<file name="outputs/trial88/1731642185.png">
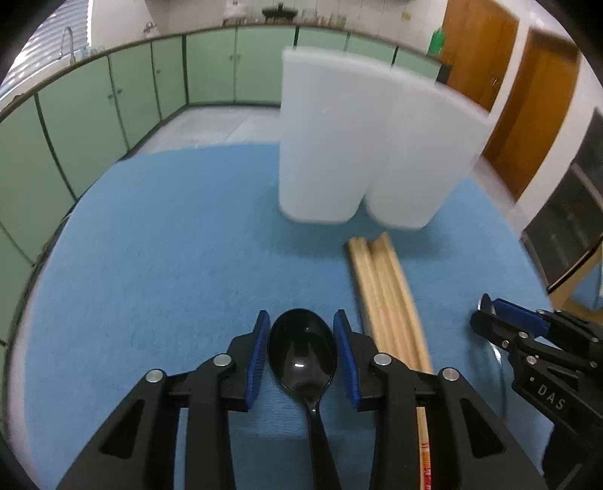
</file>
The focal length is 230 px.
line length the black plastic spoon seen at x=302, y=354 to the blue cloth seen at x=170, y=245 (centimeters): 12.8
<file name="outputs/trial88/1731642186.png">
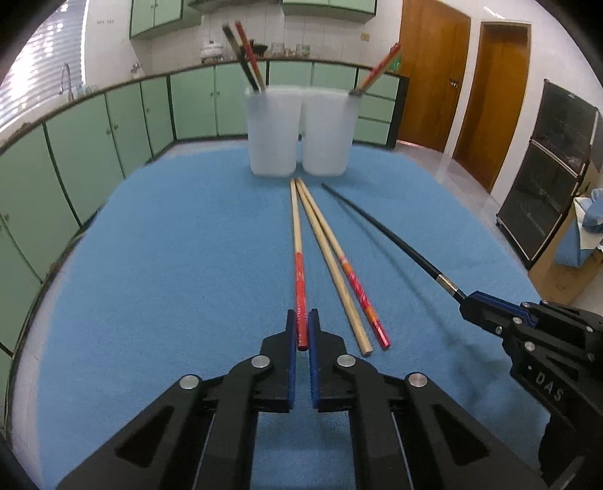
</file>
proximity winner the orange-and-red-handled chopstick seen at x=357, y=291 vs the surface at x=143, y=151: orange-and-red-handled chopstick seen at x=357, y=291
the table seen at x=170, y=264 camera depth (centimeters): 18.8
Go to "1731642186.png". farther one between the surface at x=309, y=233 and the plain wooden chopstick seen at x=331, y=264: surface at x=309, y=233
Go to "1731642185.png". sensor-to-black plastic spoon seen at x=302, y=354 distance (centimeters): 10.4
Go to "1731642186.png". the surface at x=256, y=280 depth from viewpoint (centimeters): 18.5
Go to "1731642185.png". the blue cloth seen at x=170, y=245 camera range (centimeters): 15.8
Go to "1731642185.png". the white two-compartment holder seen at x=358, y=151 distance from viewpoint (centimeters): 13.1
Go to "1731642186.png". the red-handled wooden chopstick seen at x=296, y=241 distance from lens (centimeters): 21.1
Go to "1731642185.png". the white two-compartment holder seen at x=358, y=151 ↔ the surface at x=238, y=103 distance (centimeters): 202.7
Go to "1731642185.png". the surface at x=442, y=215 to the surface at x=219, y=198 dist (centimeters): 23.2
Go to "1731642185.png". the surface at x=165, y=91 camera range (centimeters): 120.0
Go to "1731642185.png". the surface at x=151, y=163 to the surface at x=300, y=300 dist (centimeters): 24.0
